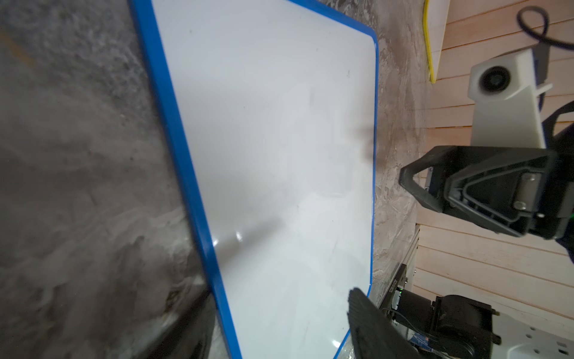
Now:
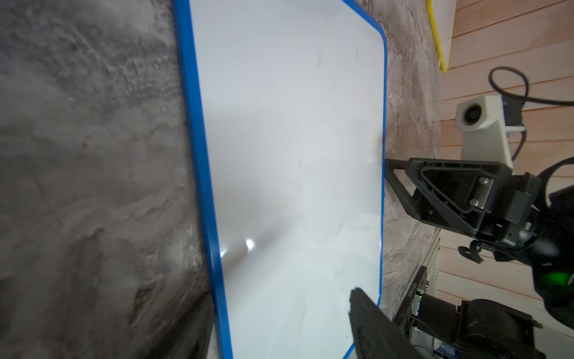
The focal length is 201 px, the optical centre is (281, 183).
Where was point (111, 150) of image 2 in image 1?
[153, 163]
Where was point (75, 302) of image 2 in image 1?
[117, 304]
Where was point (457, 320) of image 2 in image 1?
[431, 314]
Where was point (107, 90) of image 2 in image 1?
[152, 106]
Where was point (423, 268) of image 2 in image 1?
[403, 266]
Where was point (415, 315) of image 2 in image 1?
[395, 309]
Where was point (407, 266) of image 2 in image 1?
[390, 264]
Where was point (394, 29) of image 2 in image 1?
[394, 43]
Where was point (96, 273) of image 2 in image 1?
[136, 277]
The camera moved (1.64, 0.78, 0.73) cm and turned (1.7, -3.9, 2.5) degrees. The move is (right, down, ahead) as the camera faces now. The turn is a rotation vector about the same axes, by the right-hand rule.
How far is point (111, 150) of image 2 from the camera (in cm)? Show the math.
Same point in image 1: (153, 163)
Lens distortion: small
Corrected for the turn = (153, 163) rotated by (-1.7, 3.9, -2.5) degrees = (171, 175)
Parallax in x = 171 − 111 = 60 px
Pixels from centre = 171 − 281 = -110 px
Depth = (focal length × move right − pixels from centre × move ahead) / parallax = (201 × 1.64 − (-110) × 0.73) / 60 = (329.64 − (-80.3)) / 60 = 409.94 / 60 = 6.8 cm
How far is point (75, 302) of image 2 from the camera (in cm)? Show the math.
Same point in image 1: (117, 304)
Lens distortion: small, but non-square pixels can throw off triangulation
Estimated depth ≈ 6.4 cm
